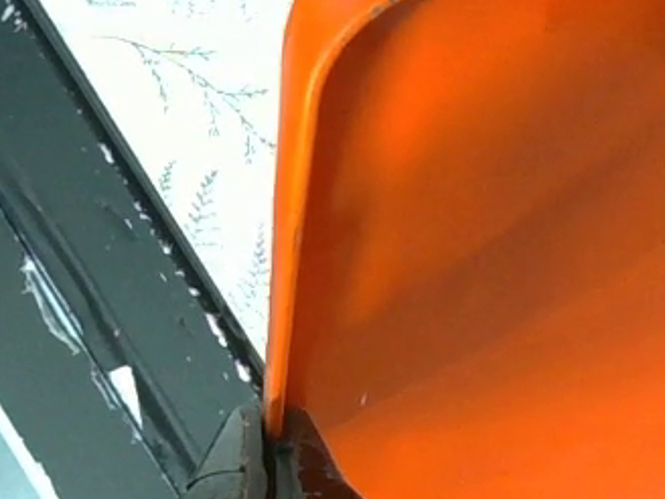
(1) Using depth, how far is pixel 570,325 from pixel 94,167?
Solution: 28.4 cm
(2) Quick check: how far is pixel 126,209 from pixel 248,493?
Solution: 30.4 cm
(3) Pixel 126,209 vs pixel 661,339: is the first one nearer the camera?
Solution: no
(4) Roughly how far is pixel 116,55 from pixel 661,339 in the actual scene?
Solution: 28.9 cm
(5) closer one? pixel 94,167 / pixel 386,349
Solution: pixel 386,349
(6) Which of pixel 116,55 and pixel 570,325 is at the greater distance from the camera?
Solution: pixel 116,55
